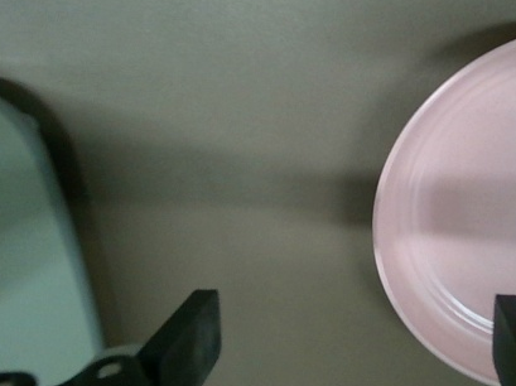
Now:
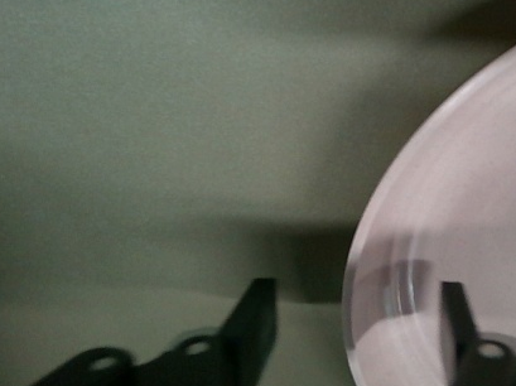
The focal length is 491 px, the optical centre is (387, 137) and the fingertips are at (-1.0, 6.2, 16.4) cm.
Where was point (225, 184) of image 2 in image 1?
[298, 151]
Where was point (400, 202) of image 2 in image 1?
[407, 159]
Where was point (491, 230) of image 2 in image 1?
[464, 180]
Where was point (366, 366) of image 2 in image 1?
[385, 265]
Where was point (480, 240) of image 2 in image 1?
[458, 187]
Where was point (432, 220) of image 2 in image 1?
[427, 174]
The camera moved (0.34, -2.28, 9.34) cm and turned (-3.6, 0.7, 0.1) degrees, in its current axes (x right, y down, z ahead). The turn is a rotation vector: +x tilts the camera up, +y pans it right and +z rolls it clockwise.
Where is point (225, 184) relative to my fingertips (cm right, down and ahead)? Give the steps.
Same point in image 1: (298, 151)
Lens distortion: small
Without the rotation = (298, 151) rotated by (3.6, -0.7, -0.1) degrees = (292, 120)
Shift in x = 292 - 225 = 67 px
Pixels from centre = 292 - 387 = -95 px
Depth = (focal length * move right - pixels from centre * move ahead) / shift = (491 * 0.34 - (-95) * 9.34) / 67 = (166.94 - (-887.3)) / 67 = 1054.24 / 67 = 15.7 cm
Right of the camera = (x - centre x) * depth / focal length = (225 - 387) * 15.7 / 491 = -5.2 cm
Down from the camera = (y - centre y) * depth / focal length = (184 - 137) * 15.7 / 491 = 1.5 cm
From the fingertips = (right, down, depth) - fingertips = (-5.2, 1.5, 15.7) - (-1.0, 6.2, 16.4) = (-4.2, -4.7, -0.7) cm
Between the fingers? no
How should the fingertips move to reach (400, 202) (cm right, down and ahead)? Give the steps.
Same point in image 1: (407, 159)
Lens distortion: small
Without the rotation = (407, 159) rotated by (3.6, -0.7, -0.1) degrees = (401, 128)
Shift in y = 128 - 202 = -74 px
Pixels from centre = 128 - 137 = -9 px
Depth = (focal length * move down - pixels from centre * move ahead) / shift = (491 * (-2.28) - (-9) * 9.34) / (-74) = (-1119.48 - (-84.06)) / (-74) = -1035.42 / (-74) = 14.0 cm
Right of the camera = (x - centre x) * depth / focal length = (400 - 387) * 14.0 / 491 = 0.4 cm
Down from the camera = (y - centre y) * depth / focal length = (202 - 137) * 14.0 / 491 = 1.9 cm
From the fingertips = (right, down, depth) - fingertips = (0.4, 1.9, 14.0) - (-1.0, 6.2, 16.4) = (1.4, -4.3, -2.4) cm
Between the fingers? no
